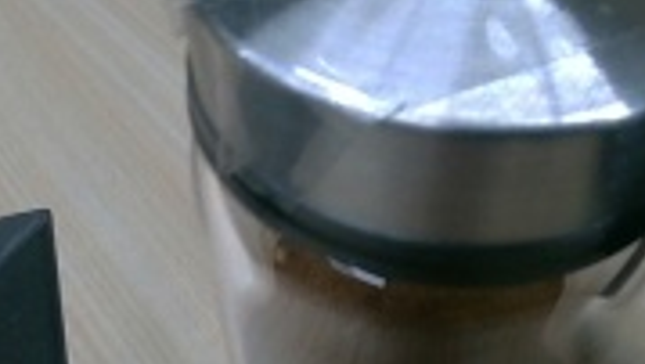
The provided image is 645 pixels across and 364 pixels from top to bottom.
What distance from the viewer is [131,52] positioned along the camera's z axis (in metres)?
0.273

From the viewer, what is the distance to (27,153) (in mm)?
240

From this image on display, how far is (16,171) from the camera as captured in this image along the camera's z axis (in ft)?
0.768

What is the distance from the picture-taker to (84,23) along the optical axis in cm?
28.4

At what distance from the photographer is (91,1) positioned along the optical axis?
0.293 metres
